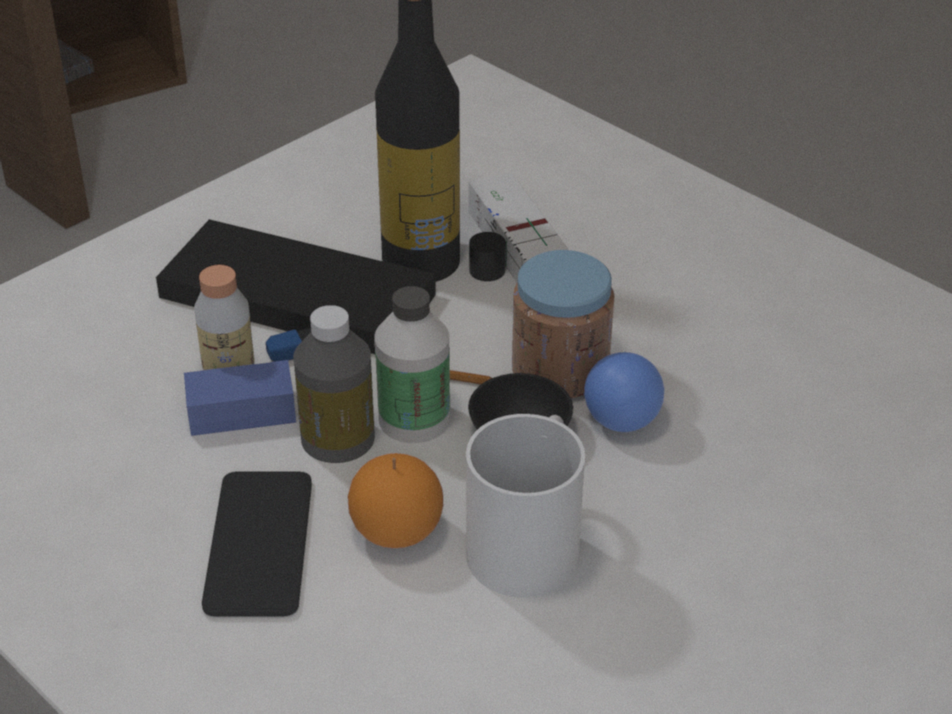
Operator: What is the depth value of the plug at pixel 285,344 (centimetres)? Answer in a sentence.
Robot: The depth is 141cm.
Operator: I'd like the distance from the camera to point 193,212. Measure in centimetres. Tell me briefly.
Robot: About 160cm from the camera.
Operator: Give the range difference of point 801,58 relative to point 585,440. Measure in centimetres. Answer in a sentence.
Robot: It's 189cm deeper.
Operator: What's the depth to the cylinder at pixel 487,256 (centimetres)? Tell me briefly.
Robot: 150cm from the camera.
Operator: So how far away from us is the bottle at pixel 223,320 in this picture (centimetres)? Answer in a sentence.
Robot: The depth is 134cm.
